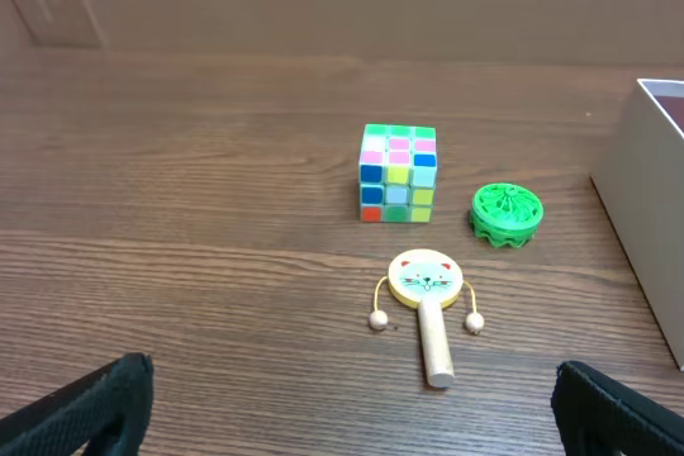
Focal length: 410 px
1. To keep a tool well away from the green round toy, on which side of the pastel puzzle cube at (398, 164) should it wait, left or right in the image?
left
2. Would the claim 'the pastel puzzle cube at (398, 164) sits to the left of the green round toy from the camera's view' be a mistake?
no
